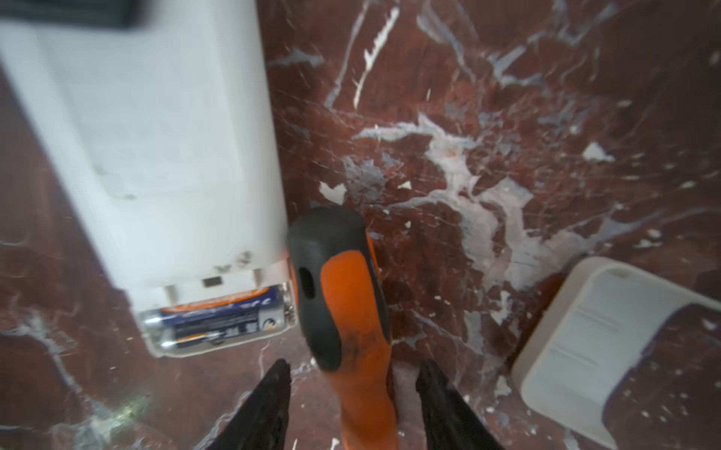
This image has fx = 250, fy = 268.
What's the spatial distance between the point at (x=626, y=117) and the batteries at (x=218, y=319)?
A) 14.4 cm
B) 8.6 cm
A
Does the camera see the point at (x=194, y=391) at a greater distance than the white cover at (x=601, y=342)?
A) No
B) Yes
B
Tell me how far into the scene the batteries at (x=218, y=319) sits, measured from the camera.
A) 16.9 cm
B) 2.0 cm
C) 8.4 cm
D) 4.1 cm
C
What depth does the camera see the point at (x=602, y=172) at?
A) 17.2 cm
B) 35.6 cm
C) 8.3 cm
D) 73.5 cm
C
